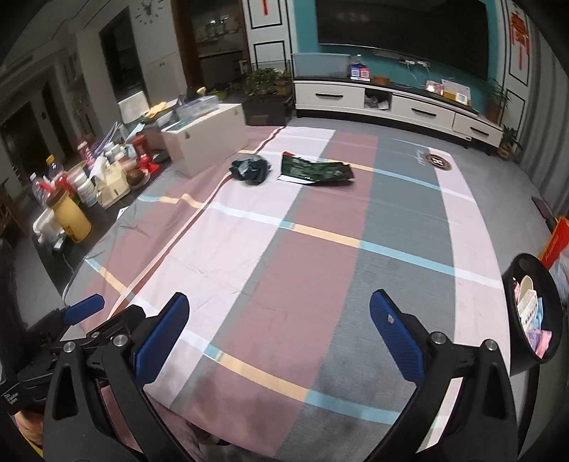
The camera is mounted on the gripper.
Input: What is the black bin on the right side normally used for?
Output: Holding rubbish
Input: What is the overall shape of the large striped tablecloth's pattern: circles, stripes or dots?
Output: Stripes
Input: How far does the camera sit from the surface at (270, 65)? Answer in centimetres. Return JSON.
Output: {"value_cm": 171.3}
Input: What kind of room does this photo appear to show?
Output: A living room
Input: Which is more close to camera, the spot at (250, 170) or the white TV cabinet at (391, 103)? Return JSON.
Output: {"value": "spot at (250, 170)"}
